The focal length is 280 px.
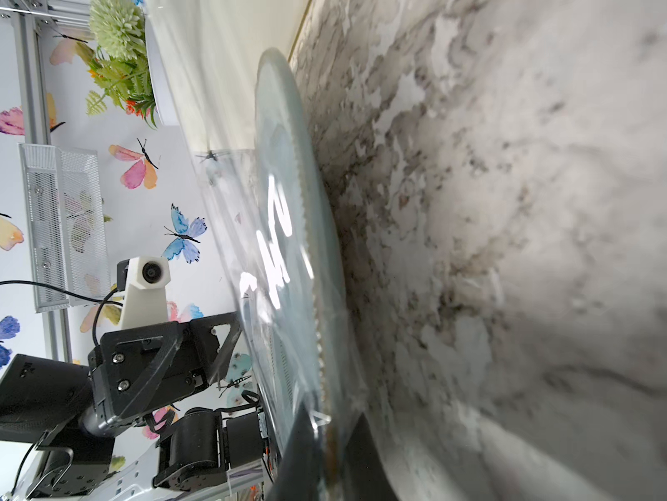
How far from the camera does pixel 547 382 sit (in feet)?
0.181

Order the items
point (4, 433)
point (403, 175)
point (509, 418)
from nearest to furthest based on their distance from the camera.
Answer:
point (509, 418)
point (403, 175)
point (4, 433)

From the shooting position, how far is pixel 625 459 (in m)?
0.046

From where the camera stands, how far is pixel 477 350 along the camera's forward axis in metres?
0.069

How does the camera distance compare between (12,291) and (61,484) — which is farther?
(12,291)

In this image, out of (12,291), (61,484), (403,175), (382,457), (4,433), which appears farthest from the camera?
(12,291)

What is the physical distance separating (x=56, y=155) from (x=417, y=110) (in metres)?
0.637

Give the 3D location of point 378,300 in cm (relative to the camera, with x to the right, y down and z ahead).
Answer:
(1.7, 1.8, 10.9)

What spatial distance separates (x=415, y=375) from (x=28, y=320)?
2.786ft

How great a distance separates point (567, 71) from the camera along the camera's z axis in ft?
0.155

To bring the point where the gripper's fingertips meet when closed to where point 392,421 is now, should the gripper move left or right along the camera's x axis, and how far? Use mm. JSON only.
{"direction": "right", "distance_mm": 26}

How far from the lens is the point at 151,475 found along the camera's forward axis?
347 millimetres

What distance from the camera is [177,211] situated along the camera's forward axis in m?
0.679

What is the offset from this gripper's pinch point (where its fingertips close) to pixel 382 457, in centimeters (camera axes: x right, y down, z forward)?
(2.4, 3.1, 2.4)

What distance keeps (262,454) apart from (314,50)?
0.462 metres

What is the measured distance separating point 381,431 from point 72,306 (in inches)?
27.96

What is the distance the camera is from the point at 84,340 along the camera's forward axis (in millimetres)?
605

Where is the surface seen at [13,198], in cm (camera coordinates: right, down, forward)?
(-68.2, -10.4, 56.3)

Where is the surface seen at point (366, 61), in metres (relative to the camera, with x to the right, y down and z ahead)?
(0.012, -0.063, 0.101)

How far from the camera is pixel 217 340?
26.7 centimetres

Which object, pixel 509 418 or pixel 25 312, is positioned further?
pixel 25 312

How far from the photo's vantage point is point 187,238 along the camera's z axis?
0.687 metres

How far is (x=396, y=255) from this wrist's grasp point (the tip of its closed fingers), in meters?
0.054

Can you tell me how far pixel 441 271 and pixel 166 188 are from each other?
29.71 inches

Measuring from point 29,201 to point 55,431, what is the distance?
20.45 inches

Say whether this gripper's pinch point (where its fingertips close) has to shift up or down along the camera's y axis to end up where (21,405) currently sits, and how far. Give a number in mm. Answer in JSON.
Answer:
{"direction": "down", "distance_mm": 65}
